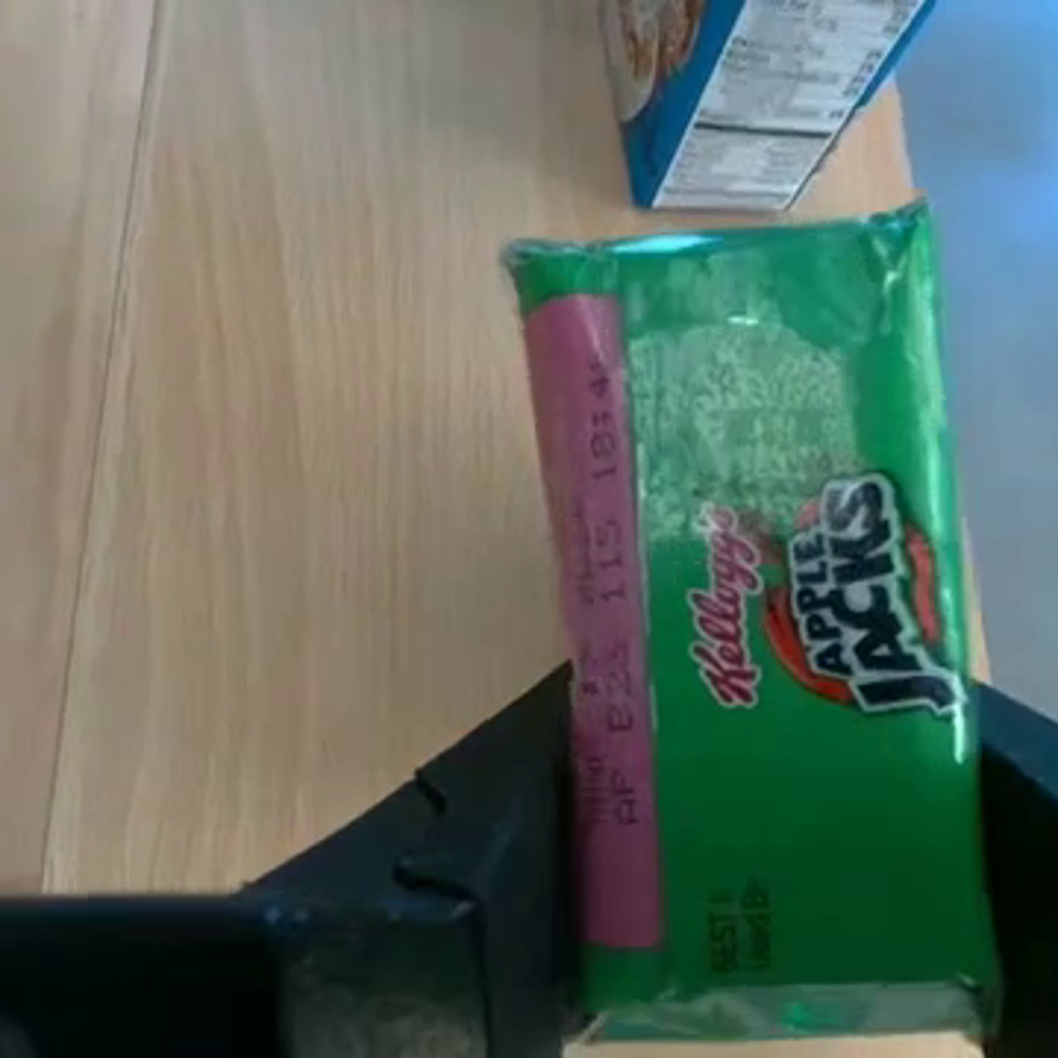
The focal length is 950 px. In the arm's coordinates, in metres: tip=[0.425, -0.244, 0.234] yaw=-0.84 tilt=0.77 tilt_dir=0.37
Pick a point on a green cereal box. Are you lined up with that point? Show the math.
Green cereal box: at (765, 601)
Going straight down, the gripper lands at: (762, 690)
Gap right in the image ≈ -0.013 m
Gap up in the image ≈ 0.001 m
Image right, in the arm's axes = (cos(yaw), sin(yaw)) = (cos(-0.84), sin(-0.84)) = (0.667, -0.745)
Image up, in the arm's axes = (-sin(yaw), cos(yaw)) = (0.745, 0.667)
Move = gap right × image right + gap up × image up = -0.013 × (0.667, -0.745) + 0.001 × (0.745, 0.667) = (-0.008, 0.010) m
Target = tip + move = (0.425, -0.244) + (-0.008, 0.010) = (0.417, -0.234) m
Length of the move = √((-0.008)² + 0.010²) = 0.013 m
Lined up (within 0.02 m)? 0.013 < 0.02, so yes
